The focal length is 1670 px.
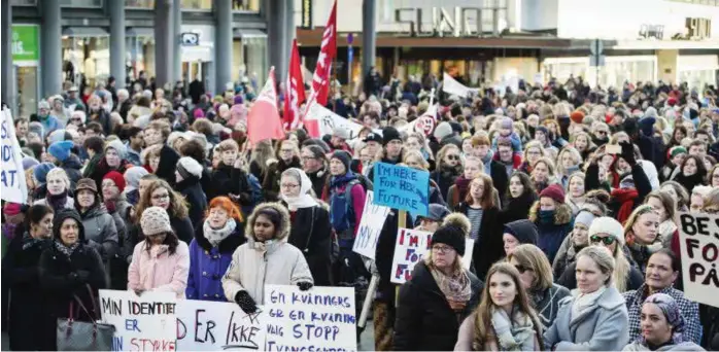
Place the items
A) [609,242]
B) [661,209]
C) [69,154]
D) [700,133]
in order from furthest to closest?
[700,133]
[69,154]
[661,209]
[609,242]

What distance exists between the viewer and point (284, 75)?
4878cm

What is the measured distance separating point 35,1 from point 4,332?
26682 millimetres

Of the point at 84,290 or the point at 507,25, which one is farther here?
the point at 507,25

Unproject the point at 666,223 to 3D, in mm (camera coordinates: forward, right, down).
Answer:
(12172, 2246, 350)

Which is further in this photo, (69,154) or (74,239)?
(69,154)

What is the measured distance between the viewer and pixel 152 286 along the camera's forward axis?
35.4ft

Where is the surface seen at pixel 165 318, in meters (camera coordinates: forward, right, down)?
(10.13, -1.18, 0.87)

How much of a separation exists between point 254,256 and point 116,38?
105ft

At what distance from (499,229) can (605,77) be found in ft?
162

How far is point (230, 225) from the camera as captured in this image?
11078 mm

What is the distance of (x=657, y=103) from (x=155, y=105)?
11.4 m

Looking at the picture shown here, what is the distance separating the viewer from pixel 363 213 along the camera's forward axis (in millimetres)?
12977

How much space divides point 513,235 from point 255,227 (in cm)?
171

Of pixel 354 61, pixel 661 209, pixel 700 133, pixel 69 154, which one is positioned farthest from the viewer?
pixel 354 61

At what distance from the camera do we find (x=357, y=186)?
13664 millimetres

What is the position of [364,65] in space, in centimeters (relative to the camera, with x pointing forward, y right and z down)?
(4803, 13, -319)

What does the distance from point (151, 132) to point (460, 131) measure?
600 centimetres

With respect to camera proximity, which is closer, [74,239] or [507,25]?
[74,239]

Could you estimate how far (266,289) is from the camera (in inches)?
391

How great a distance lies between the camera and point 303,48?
57.5m

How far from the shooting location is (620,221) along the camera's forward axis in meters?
14.1

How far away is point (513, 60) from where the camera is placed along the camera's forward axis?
197 ft
